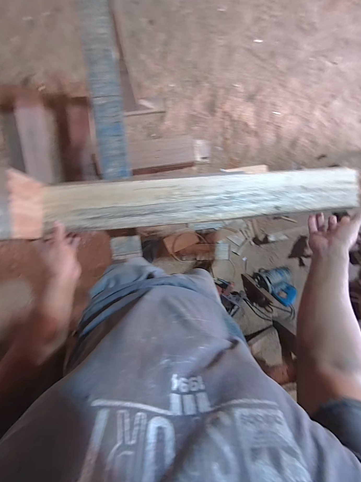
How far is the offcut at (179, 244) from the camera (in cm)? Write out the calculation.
Endpoints: (165, 247), (197, 234)
Physical size ≈ 22.3 cm
Size in the image = √((197 - 165)² + (247 - 234)²) = 35 px
Focal length ≈ 210 px
Distance = focal length · physical size / size in the image = 210 · 22.3 / 35 = 133.8 cm
